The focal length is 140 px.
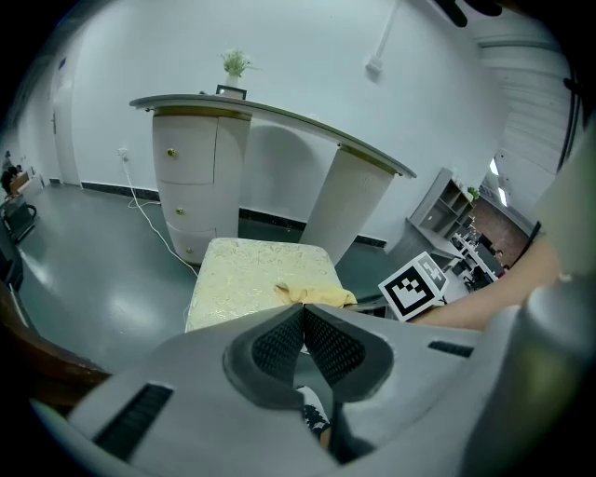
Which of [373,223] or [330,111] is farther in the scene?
[373,223]

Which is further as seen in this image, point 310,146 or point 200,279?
point 310,146

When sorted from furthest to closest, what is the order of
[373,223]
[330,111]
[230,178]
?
[373,223] > [330,111] > [230,178]

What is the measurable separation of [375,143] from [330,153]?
1.116 feet

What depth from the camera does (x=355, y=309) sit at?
22.8cm

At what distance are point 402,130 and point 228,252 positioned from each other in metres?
1.280

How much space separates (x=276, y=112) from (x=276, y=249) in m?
0.370

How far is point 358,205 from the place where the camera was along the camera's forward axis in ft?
1.856

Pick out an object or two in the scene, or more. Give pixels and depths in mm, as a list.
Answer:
- counter (271, 111): 290 mm

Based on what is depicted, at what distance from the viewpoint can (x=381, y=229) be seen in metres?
1.298

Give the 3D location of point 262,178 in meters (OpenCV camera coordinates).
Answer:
(-0.263, -0.411, 0.925)

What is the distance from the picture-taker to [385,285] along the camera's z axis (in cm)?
17.9

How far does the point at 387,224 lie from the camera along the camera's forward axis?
126.2cm

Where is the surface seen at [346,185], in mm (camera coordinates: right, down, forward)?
(192, -209, 539)

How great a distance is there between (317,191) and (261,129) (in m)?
0.571

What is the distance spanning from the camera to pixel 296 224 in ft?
3.890

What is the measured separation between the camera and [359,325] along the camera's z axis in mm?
68

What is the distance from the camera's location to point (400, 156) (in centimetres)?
84.9
